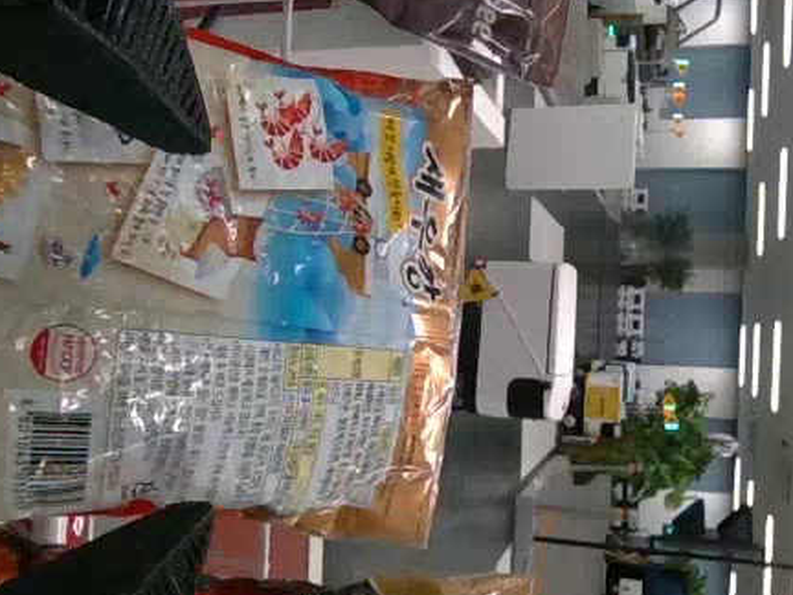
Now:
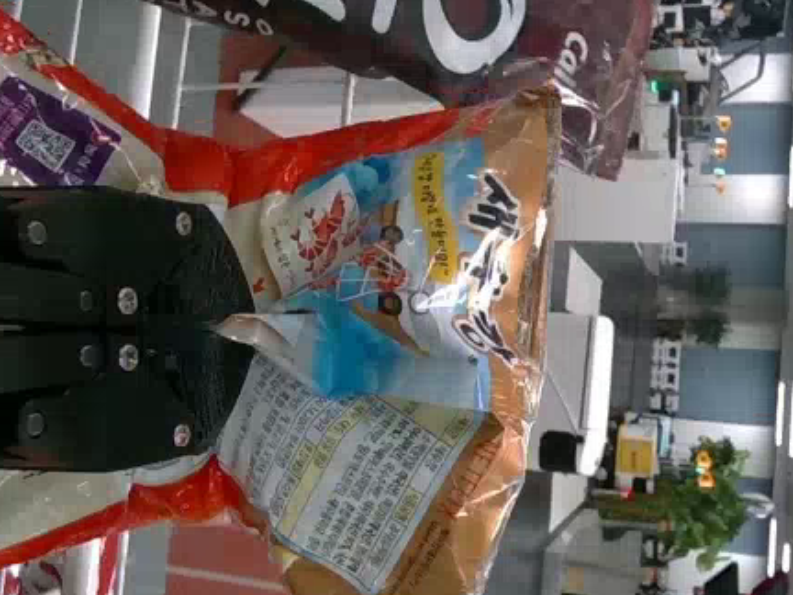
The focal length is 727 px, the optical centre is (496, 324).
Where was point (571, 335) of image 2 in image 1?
[535, 283]
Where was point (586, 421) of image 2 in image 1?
[553, 367]
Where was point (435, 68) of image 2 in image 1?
out of view
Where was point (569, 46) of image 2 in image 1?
out of view
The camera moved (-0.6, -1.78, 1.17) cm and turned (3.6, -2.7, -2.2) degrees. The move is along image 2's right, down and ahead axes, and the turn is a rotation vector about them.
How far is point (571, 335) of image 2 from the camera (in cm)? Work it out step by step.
Same point in image 1: (535, 283)
Lens distortion: small
Corrected for the turn = (535, 283) rotated by (-3.6, 2.7, 2.2) degrees = (570, 331)
Shift in y = 331 − 335 = -4 px, too small to triangulate
Depth by eye ≈ 321.4 cm
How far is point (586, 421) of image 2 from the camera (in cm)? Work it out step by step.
Same point in image 1: (553, 367)
Lens distortion: small
Corrected for the turn = (553, 367) rotated by (-3.6, 2.7, 2.2) degrees = (585, 416)
Shift in y = 416 − 421 = -5 px, too small to triangulate
Depth by eye ≈ 312.2 cm
